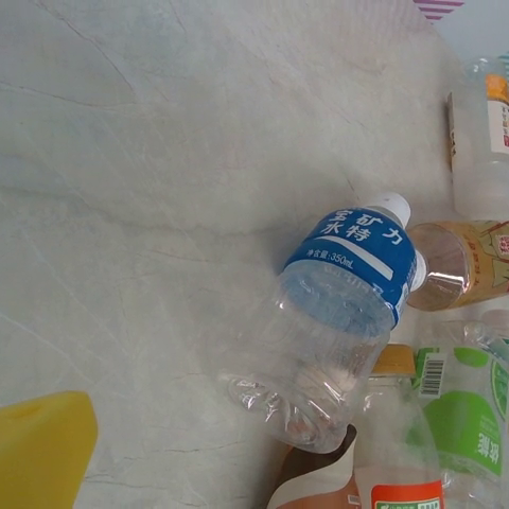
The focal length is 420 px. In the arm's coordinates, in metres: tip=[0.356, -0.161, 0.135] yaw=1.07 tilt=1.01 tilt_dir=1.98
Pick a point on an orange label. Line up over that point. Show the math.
Orange label: pixel (426, 490)
Spot straight below the gripper: (108, 397)
Gap right in the image ≈ 0.142 m
Gap up in the image ≈ -0.049 m
Image right, in the arm's axes = (cos(yaw), sin(yaw)) = (cos(1.07), sin(1.07)) = (0.480, 0.877)
Image up, in the arm's axes = (-sin(yaw), cos(yaw)) = (-0.877, 0.480)
Move = gap right × image right + gap up × image up = 0.142 × (0.480, 0.877) + (-0.049) × (-0.877, 0.480) = (0.111, 0.101) m
New position = tip + move = (0.356, -0.161) + (0.111, 0.101) = (0.467, -0.060) m
Length of the move = √(0.111² + 0.101²) = 0.150 m
Already lined up (within 0.02 m)? 0.150 ≥ 0.02, so no
